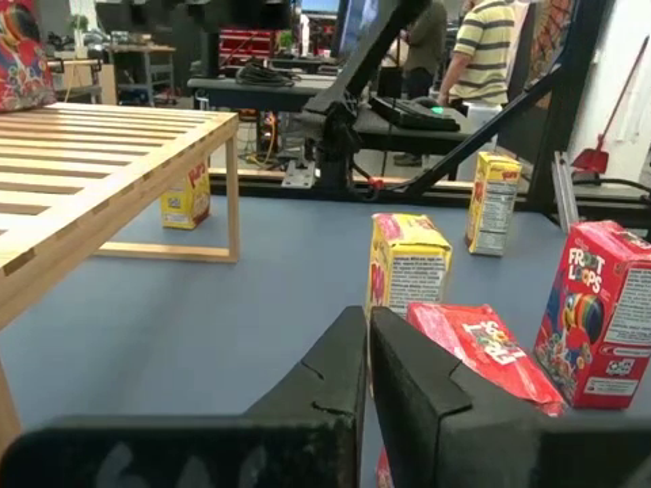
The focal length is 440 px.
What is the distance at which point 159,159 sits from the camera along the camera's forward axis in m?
0.264

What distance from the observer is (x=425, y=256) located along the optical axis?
0.279 m

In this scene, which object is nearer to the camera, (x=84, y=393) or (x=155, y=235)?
(x=84, y=393)

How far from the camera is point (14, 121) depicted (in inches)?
13.74

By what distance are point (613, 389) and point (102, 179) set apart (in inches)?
14.31

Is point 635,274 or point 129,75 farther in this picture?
point 129,75

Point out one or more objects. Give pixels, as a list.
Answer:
- striped shirt [484,49]

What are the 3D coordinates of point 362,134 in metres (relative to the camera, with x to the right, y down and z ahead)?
(0.096, -0.281, 1.134)

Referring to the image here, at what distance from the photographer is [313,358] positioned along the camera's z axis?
0.249 ft

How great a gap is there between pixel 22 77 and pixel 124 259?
209 millimetres

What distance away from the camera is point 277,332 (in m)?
0.395

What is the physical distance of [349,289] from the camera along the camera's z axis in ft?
1.563

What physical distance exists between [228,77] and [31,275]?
46.81 inches

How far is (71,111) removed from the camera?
1.346 feet

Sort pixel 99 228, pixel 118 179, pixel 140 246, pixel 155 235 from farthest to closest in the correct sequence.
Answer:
pixel 155 235
pixel 140 246
pixel 118 179
pixel 99 228

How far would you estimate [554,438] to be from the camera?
0.114 feet

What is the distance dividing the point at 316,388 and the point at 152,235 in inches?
22.10

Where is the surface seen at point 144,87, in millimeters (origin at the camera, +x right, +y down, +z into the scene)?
(-1996, -1728, 4848)
